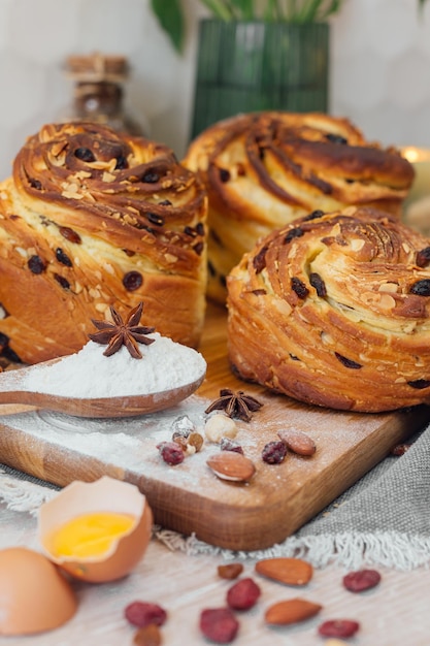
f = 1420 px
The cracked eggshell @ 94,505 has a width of 4.4 cm.
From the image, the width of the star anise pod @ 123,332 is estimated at 3.1 cm.
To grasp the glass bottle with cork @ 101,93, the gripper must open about 6.7 cm.
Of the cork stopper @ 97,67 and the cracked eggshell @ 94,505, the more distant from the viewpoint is the cork stopper.
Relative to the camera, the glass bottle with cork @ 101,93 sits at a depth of 95.7 cm.
